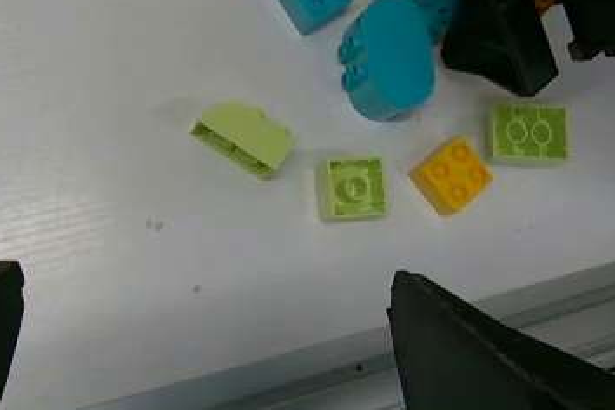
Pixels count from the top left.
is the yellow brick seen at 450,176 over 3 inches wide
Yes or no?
no
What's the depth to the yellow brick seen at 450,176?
0.375 metres
